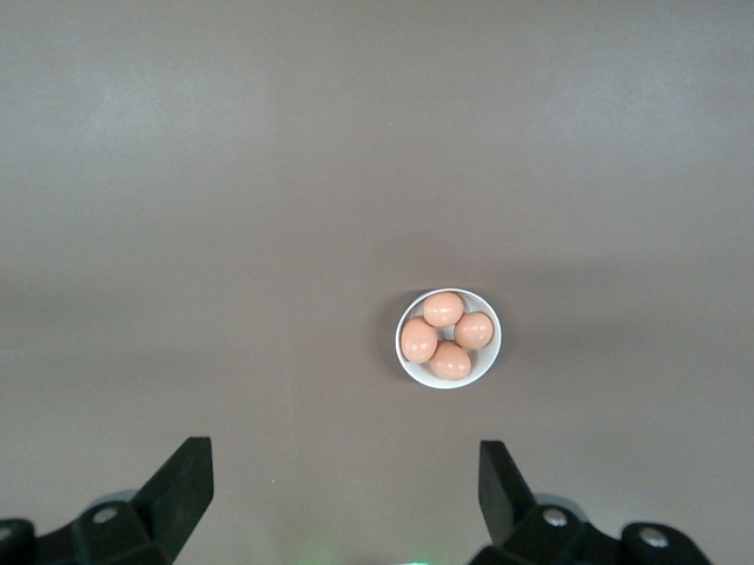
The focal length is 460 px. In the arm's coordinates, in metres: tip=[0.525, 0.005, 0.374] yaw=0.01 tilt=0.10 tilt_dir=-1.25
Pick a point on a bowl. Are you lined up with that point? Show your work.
Bowl: at (485, 367)
Spot straight below the gripper: (356, 267)
Offset right in the picture ≈ 0.144 m
Offset up in the picture ≈ -0.111 m
Picture right, in the arm's axes = (cos(yaw), sin(yaw)) = (cos(0.01), sin(0.01)) = (1.000, 0.010)
Picture up, in the arm's axes = (-sin(yaw), cos(yaw)) = (-0.010, 1.000)
Move = offset right × picture right + offset up × picture up = 0.144 × (1.000, 0.010) + (-0.111) × (-0.010, 1.000) = (0.145, -0.110) m
Goal = tip + move = (0.525, 0.005) + (0.145, -0.110) = (0.670, -0.105) m
Distance to move = √(0.145² + (-0.110)²) = 0.182 m
Lined up (within 0.02 m)? 0.182 ≥ 0.02, so no
